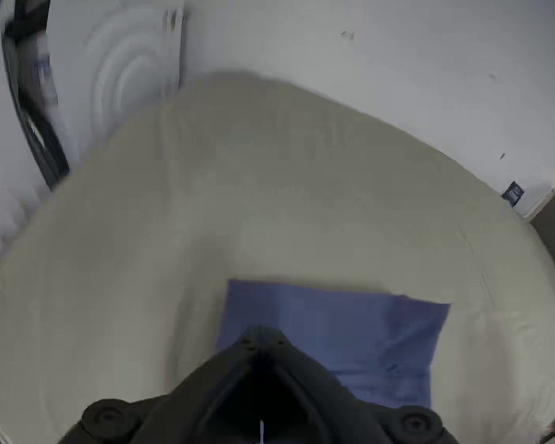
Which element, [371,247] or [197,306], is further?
[371,247]

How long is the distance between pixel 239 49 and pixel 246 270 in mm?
894

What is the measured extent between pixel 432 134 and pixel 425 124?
63 mm

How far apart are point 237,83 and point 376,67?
0.547 metres

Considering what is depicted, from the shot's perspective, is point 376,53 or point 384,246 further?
point 376,53

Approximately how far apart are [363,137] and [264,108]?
33.0 centimetres

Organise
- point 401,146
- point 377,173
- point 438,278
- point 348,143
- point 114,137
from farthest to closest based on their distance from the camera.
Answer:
point 401,146
point 348,143
point 377,173
point 114,137
point 438,278

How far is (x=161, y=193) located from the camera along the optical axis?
312 mm

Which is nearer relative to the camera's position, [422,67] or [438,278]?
[438,278]

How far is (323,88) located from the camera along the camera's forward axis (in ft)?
2.611

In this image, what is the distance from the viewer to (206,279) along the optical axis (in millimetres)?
246

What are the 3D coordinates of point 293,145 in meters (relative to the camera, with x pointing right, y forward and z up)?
(0.037, 0.493, 0.177)

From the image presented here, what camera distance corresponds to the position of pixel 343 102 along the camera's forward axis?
821 millimetres

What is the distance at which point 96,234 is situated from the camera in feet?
0.798

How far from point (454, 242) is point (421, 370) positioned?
333 mm

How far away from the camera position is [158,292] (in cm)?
22.3

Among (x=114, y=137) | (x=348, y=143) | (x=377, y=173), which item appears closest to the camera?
(x=114, y=137)

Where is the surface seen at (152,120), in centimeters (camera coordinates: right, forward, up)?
(-30.0, 45.6, 25.4)

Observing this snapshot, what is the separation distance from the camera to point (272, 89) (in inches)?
31.38

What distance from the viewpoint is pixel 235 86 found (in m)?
0.730

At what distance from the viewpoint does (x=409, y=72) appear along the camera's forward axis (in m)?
0.657

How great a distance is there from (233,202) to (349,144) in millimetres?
418

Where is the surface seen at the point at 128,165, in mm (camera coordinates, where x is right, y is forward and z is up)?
(-268, 338, 107)
